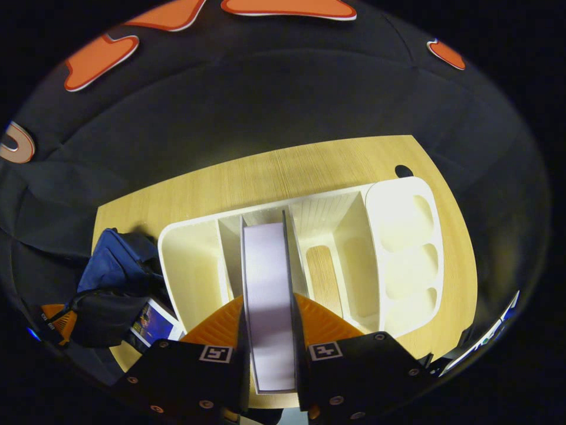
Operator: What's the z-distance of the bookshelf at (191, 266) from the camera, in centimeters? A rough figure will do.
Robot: Around 26 centimeters.
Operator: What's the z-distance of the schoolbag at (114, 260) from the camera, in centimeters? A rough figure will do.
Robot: Around 26 centimeters.
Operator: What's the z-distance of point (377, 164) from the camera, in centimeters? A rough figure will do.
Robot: Around 42 centimeters.
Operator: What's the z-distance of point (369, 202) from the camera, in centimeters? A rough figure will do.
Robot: Around 19 centimeters.
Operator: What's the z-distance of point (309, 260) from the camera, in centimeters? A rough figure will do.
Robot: Around 34 centimeters.
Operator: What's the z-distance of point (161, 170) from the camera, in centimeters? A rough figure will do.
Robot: Around 38 centimeters.
